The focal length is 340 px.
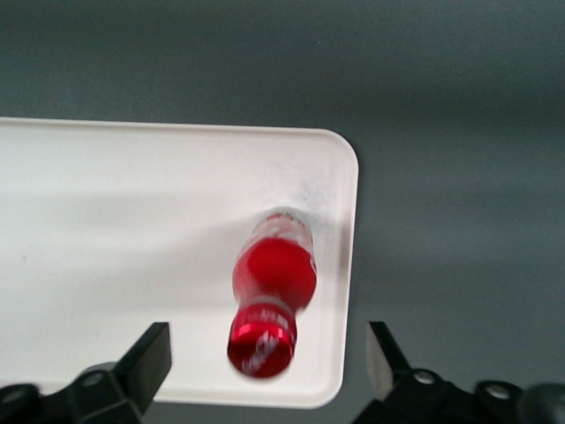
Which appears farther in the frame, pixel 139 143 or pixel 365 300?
pixel 365 300

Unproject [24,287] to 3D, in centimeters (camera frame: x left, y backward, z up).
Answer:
(25.3, -32.5, -7.3)

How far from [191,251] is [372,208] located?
0.561 ft

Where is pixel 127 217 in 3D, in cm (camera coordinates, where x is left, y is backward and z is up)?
(14.6, -31.2, -0.5)

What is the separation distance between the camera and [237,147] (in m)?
0.299

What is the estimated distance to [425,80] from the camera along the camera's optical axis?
28.8cm

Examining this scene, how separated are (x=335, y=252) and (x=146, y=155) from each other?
0.624 ft

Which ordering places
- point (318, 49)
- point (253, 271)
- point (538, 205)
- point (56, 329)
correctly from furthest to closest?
1. point (56, 329)
2. point (538, 205)
3. point (318, 49)
4. point (253, 271)

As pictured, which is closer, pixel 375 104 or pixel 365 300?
pixel 375 104

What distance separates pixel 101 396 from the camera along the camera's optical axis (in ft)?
0.291

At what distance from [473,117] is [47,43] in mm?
371

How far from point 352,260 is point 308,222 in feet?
0.181

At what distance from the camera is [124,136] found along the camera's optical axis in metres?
0.299

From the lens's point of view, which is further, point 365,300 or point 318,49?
point 365,300

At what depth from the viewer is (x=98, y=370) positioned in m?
0.100

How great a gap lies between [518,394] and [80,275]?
1.142ft

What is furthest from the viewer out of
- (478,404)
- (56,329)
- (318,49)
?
(56,329)

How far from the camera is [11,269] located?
0.322m

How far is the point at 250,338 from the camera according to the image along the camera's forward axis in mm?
132

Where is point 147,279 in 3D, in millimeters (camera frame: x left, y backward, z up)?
(132, -322, -64)

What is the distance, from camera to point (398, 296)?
0.323 metres

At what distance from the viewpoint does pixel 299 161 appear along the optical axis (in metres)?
0.300

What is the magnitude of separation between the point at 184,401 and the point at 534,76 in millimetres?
447
